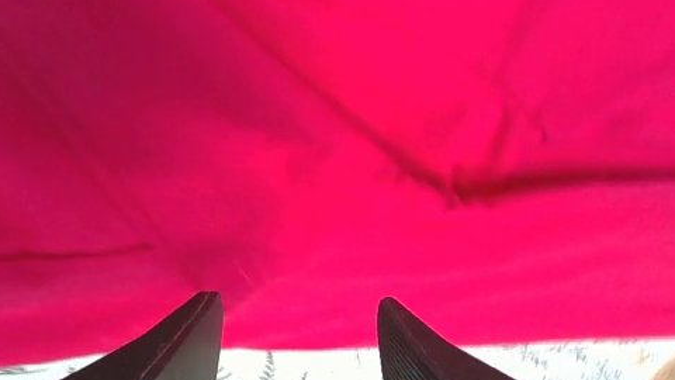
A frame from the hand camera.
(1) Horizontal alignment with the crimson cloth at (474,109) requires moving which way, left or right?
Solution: right
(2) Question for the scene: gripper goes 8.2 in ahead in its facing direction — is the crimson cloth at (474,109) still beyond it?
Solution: Nope.
